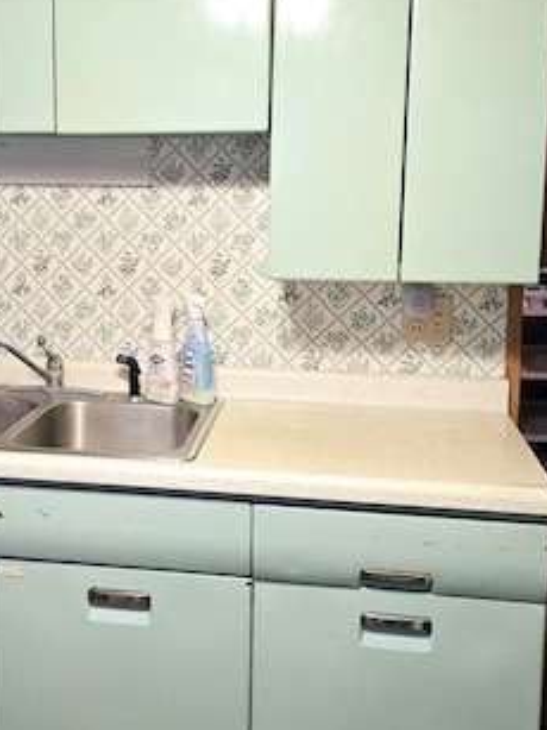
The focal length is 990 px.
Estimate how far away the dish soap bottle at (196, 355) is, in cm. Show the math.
Edges: (197, 294), (197, 405)
Physical span ≈ 25.9 cm
Span in the image = 405 − 294 = 111 px
Distance = focal length × physical span / span in the image = 990 × 25.9 / 111 = 231.0 cm
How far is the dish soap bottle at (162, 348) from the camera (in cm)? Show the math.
Edges: (160, 293), (160, 403)
Physical span ≈ 25.7 cm
Span in the image = 403 − 293 = 110 px
Distance = focal length × physical span / span in the image = 990 × 25.7 / 110 = 231.3 cm
